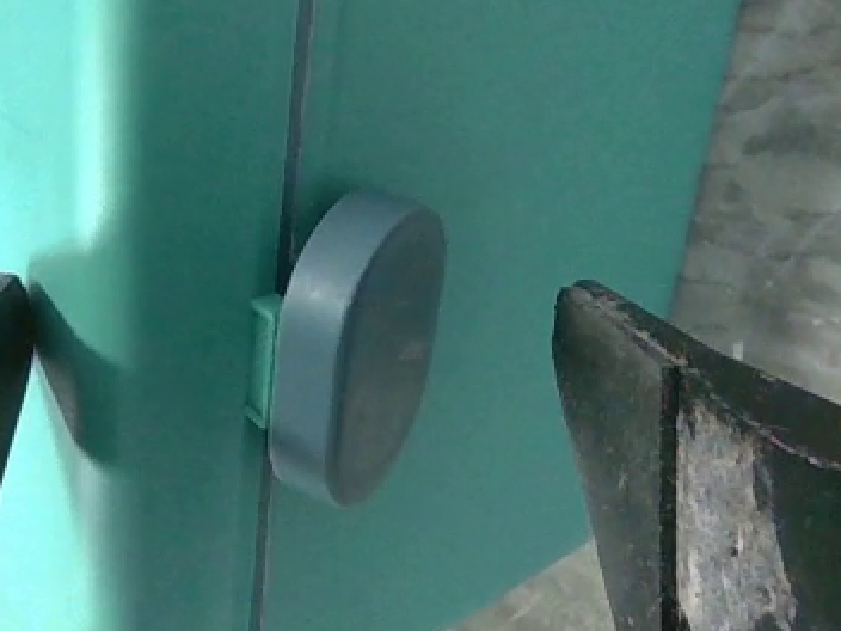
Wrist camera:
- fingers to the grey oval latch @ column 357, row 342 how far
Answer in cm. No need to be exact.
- That's about 2 centimetres.
